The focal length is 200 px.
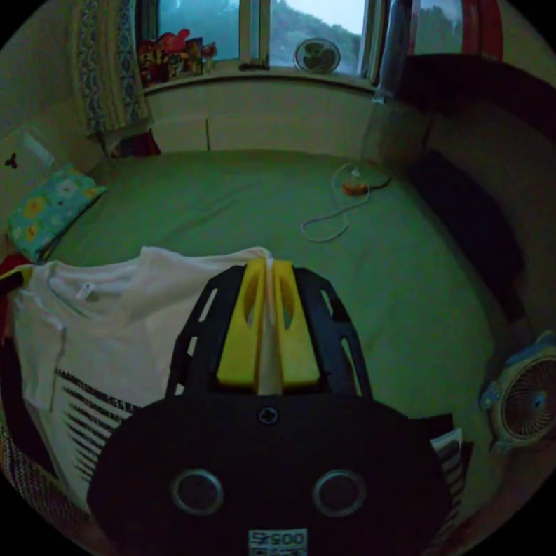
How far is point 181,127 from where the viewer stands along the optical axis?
3.392 ft

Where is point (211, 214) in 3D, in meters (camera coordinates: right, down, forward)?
(-0.261, -0.249, 0.719)

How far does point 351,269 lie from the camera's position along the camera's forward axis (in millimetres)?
580

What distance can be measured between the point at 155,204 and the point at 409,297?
106.8 centimetres

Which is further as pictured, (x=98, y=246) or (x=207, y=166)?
(x=207, y=166)

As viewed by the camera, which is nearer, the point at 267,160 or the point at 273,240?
the point at 273,240

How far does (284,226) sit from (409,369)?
59.1 cm

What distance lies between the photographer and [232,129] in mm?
1055

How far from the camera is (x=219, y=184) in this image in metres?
0.854

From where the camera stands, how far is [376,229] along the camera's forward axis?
70.4 centimetres

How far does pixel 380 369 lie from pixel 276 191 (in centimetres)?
78.2

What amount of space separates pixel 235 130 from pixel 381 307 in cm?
132.0

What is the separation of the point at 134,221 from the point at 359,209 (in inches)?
38.33

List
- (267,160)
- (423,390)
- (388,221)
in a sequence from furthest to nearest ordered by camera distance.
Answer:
(267,160) → (388,221) → (423,390)

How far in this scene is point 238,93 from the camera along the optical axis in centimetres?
88.2

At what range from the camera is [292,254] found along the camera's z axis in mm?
604

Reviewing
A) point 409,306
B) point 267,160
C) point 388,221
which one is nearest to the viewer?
point 409,306

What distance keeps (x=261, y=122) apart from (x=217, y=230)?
90.3cm

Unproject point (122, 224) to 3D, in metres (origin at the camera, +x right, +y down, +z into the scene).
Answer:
(-0.678, -0.229, 0.676)

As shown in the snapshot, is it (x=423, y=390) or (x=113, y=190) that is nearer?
(x=423, y=390)

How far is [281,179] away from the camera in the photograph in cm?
89.8

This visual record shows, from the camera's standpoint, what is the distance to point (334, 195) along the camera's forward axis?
83.4 centimetres

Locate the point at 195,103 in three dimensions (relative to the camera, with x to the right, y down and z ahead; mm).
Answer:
(-549, -1156, 921)
